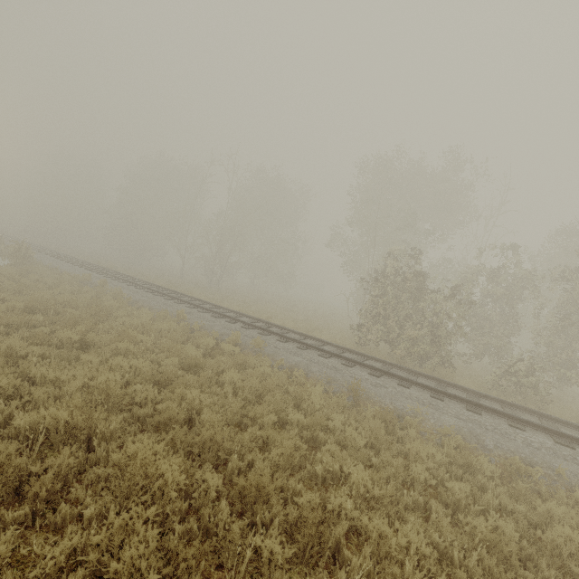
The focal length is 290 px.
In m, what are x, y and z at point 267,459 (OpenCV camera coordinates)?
(-0.38, 2.92, 4.98)

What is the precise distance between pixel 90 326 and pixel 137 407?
17.7 feet

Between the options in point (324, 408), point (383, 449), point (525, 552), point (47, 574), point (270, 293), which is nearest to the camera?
point (47, 574)

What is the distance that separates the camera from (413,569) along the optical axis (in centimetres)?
345

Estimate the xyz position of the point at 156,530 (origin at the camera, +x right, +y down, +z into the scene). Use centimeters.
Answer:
(-143, 258, 310)

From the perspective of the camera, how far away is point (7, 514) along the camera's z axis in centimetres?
331

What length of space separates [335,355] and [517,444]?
18.8 feet

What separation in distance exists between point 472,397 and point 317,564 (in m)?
8.39

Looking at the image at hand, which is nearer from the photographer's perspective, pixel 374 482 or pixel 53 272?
pixel 374 482

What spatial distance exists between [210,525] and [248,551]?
71 centimetres

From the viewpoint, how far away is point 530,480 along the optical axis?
240 inches

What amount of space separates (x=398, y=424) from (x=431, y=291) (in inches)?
347

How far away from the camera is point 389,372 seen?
10055mm

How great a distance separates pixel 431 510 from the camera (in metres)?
4.93

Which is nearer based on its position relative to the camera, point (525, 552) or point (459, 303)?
point (525, 552)

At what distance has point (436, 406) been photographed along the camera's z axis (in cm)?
849

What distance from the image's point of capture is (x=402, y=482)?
222 inches

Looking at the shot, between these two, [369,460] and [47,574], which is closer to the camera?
[47,574]

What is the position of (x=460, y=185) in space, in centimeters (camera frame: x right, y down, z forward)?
(1459, -882, 2464)

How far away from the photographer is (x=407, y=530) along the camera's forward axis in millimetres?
3879

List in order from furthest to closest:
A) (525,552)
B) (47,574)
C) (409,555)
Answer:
(525,552)
(409,555)
(47,574)

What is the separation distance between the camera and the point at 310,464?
559 centimetres
